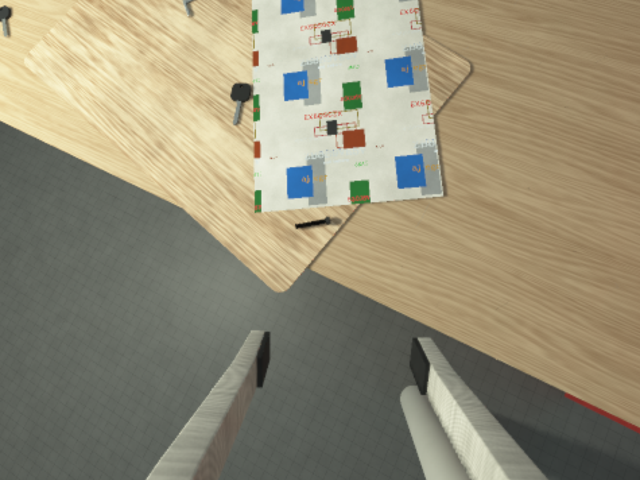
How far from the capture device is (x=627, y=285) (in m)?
0.321

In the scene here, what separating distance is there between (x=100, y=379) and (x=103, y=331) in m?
0.173

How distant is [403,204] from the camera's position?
1.191ft

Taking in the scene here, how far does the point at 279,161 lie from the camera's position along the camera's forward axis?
388 millimetres

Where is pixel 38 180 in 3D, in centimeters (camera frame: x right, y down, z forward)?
(-121.4, -26.0, 142.2)

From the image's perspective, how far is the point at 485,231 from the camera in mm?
347

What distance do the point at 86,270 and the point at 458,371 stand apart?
142.6cm

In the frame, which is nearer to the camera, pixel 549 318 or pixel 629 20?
pixel 549 318

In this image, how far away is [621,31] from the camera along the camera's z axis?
363 millimetres

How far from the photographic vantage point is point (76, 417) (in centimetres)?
122.3

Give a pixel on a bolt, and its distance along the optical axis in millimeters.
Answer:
(313, 223), 363 millimeters

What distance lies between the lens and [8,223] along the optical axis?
4.610ft

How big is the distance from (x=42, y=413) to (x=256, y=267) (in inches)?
56.43

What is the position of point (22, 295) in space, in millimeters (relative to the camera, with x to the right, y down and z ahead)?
(-1198, 224, 1337)

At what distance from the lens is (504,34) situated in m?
0.380

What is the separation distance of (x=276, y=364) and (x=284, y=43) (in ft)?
3.322
